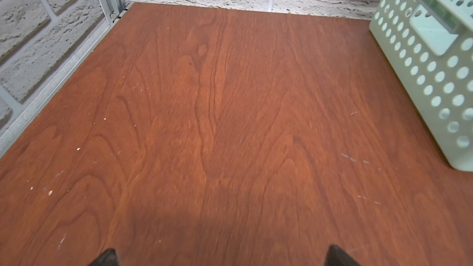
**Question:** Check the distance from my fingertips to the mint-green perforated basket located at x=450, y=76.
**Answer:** ~237 mm.

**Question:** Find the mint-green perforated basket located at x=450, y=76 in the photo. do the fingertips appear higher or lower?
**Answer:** Lower.

